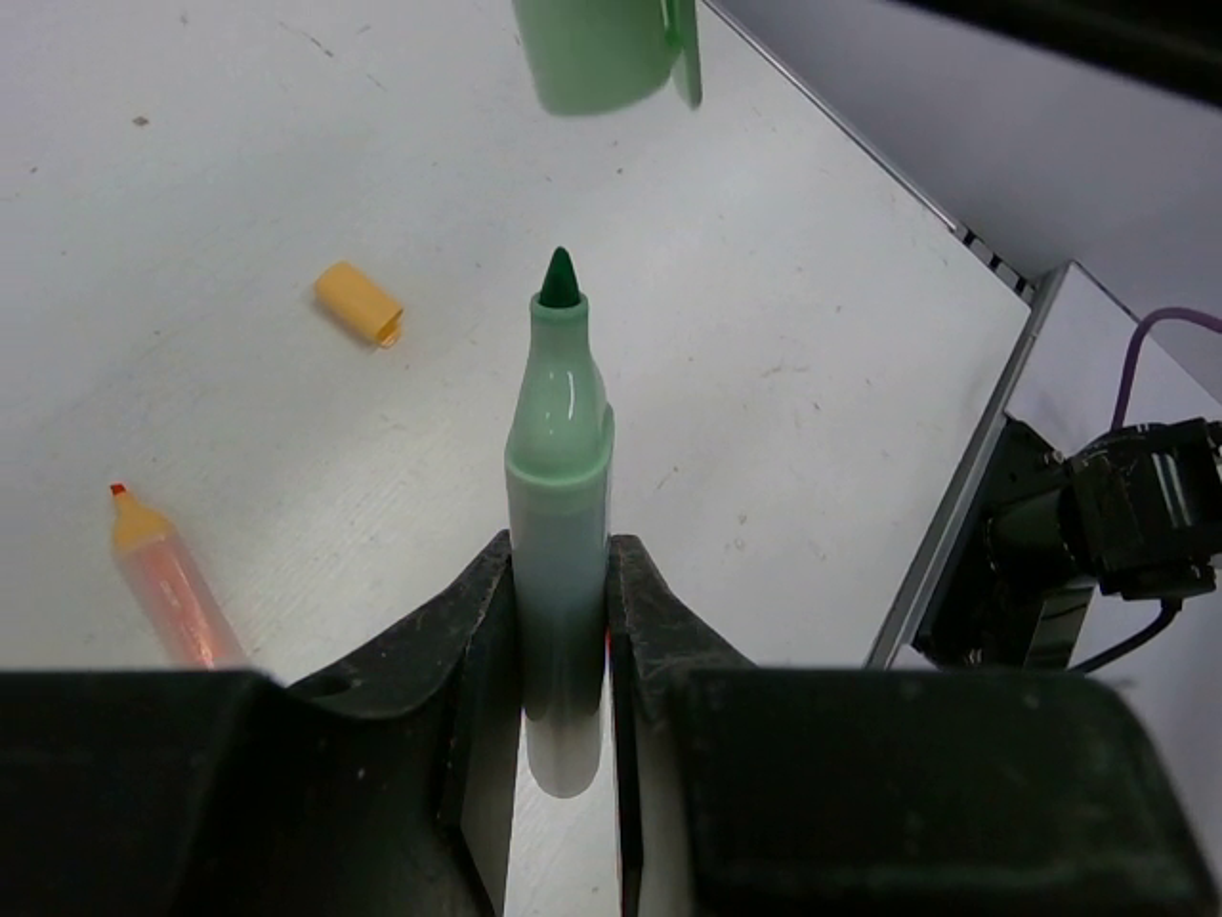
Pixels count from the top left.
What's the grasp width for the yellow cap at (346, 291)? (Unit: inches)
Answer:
0.9 in
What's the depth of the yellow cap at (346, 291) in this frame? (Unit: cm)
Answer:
36.7 cm
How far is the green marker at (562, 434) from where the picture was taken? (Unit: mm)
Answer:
97 mm
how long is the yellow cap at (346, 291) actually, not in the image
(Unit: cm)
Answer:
4.5 cm
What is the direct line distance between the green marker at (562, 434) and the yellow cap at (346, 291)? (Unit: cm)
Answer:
30.6 cm
